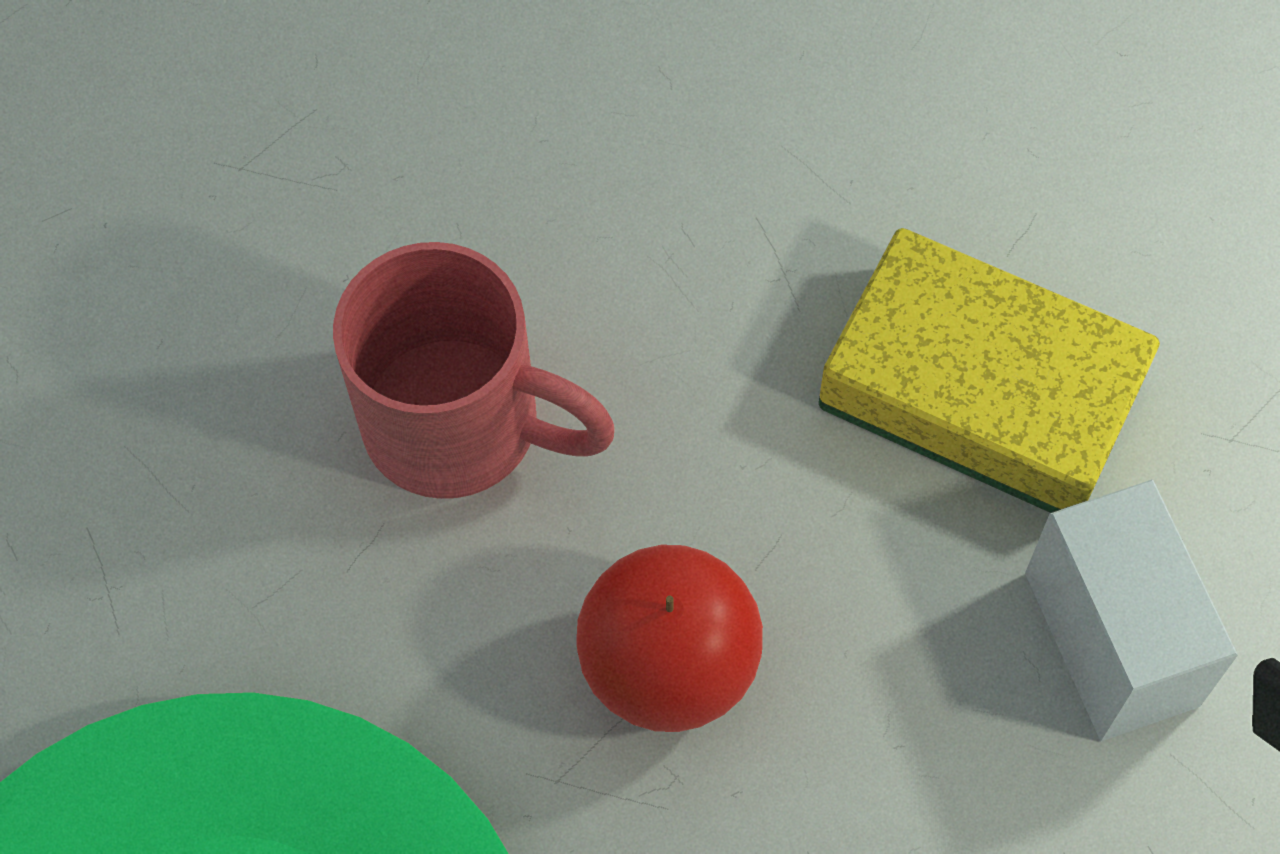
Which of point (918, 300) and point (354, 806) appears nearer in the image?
point (354, 806)

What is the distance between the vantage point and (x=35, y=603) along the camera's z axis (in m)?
0.836

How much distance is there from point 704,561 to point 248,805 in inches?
7.33

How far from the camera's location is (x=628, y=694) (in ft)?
2.529

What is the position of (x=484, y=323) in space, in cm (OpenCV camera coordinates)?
(-6.0, -4.0, 85.3)

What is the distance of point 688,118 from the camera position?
0.922m

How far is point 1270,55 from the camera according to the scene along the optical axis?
3.056 ft

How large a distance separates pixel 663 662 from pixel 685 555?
0.042 meters

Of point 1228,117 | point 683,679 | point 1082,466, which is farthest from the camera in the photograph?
point 1228,117

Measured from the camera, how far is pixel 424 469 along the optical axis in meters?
0.827

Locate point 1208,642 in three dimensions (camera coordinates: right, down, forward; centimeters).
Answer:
(19.5, 7.4, 76.1)

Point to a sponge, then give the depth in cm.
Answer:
(986, 372), 83.4 cm

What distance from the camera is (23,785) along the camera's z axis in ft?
2.592

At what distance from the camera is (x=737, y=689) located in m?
0.778

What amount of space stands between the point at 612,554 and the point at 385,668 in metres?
0.096

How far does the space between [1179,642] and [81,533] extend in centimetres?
41.0

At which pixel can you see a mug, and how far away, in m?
[445,353], 0.873 m

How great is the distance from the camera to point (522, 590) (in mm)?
836

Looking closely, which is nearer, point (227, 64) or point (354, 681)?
point (354, 681)
